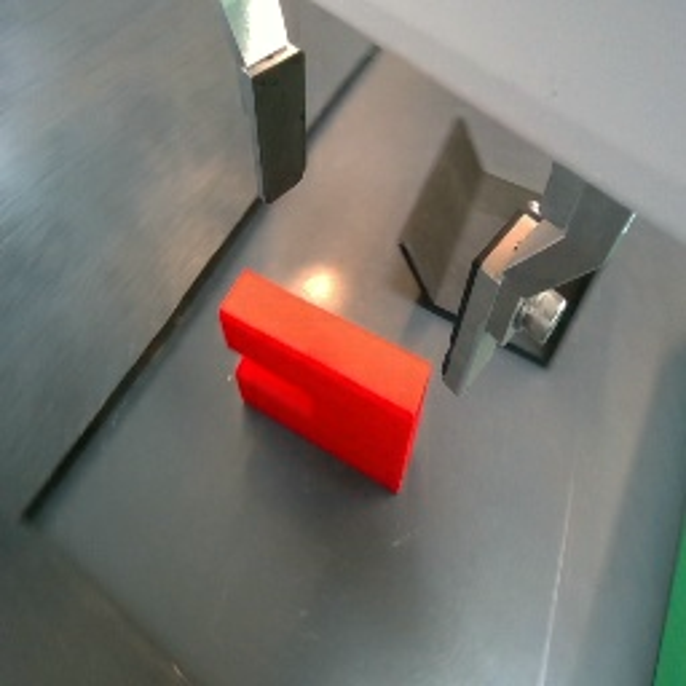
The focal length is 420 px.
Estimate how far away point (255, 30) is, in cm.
14.4
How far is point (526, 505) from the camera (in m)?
0.22
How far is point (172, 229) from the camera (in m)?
0.28
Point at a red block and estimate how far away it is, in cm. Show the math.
Position in the image: (347, 389)
Edges: (223, 331), (414, 428)
Apparent size = sqrt((414 - 223)^2 + (428 - 331)^2) = 214 px
True size ≈ 10.1 cm
Distance from the camera = focal length * true size / apparent size = 420 * 10.1 / 214 = 19.8 cm
